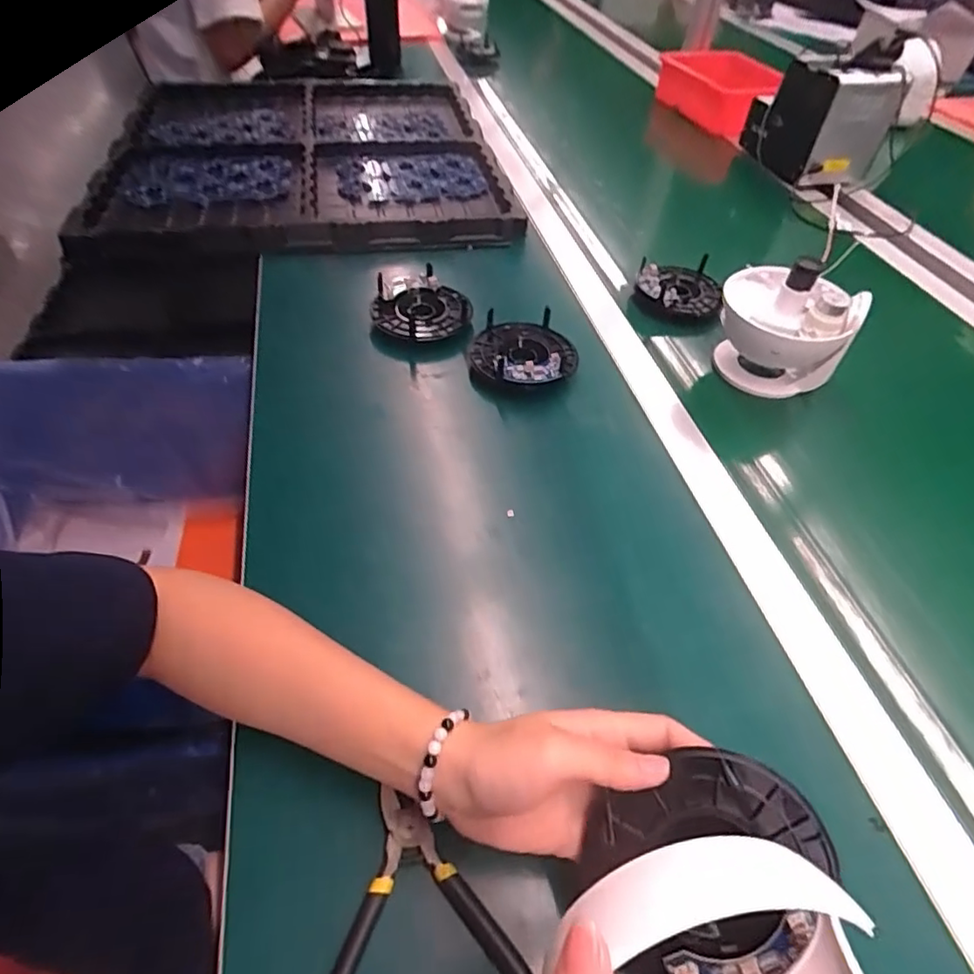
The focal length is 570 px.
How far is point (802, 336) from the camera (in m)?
0.50
